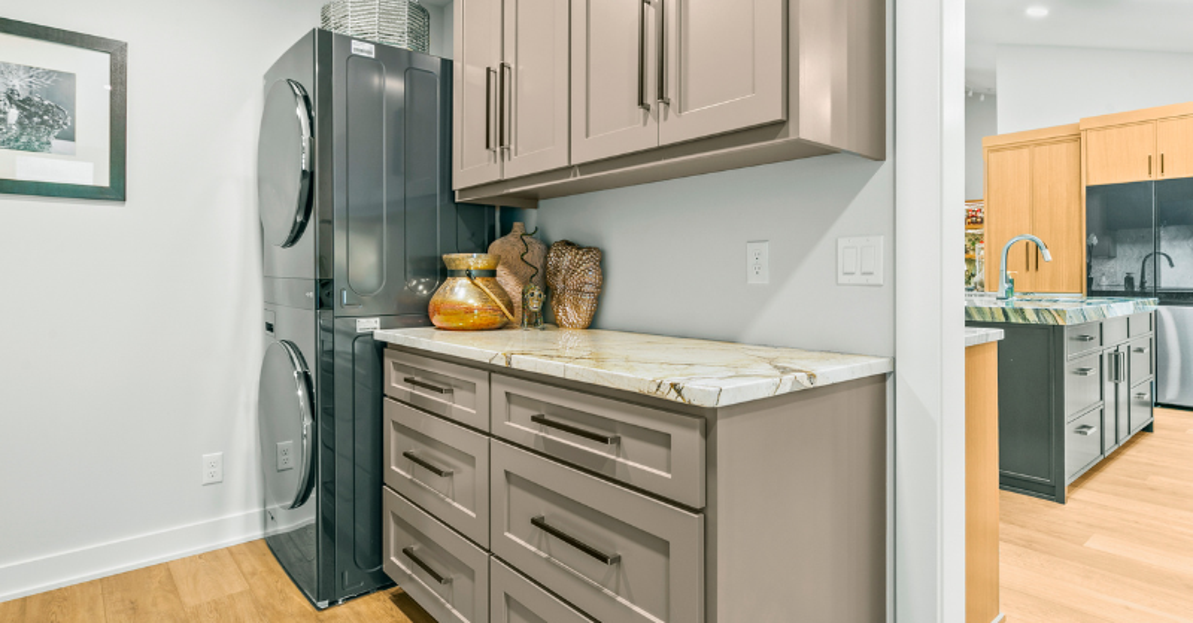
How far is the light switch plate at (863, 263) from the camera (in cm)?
139.2
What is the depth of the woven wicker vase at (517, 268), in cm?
228.5
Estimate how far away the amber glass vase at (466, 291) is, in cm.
204.7
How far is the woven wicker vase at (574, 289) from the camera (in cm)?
211.9
